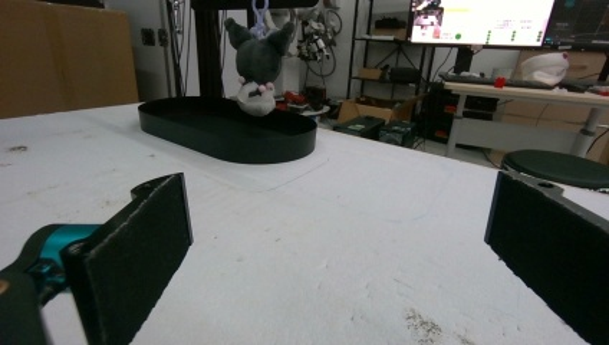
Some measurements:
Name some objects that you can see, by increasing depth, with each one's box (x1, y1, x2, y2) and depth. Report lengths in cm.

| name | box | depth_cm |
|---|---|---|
| white desk | [0, 105, 583, 345] | 22.9 |
| gray plush toy | [224, 19, 294, 116] | 42.1 |
| black oval tray | [138, 96, 317, 164] | 48.2 |
| dark green round stool | [501, 150, 609, 191] | 95.2 |
| cardboard box | [0, 0, 138, 118] | 134.6 |
| computer monitor | [408, 0, 554, 47] | 142.5 |
| white desk | [444, 82, 609, 157] | 165.2 |
| cardboard box | [338, 95, 425, 124] | 270.3 |
| cardboard box | [372, 29, 406, 40] | 284.1 |
| cardboard box | [358, 68, 382, 80] | 292.1 |

